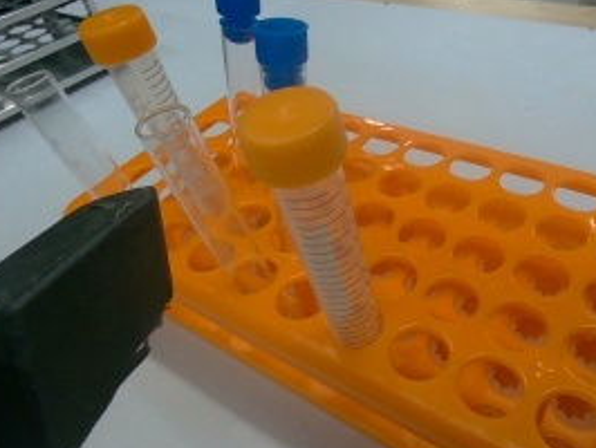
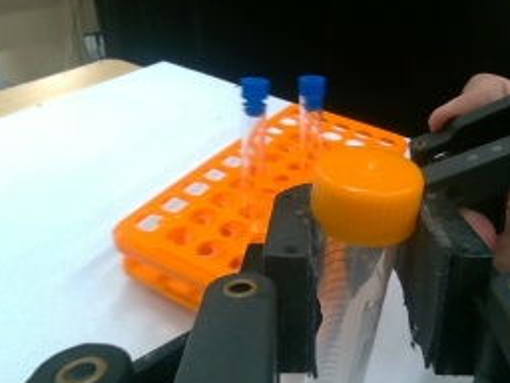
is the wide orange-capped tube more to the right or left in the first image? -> left
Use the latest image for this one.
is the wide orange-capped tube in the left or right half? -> right
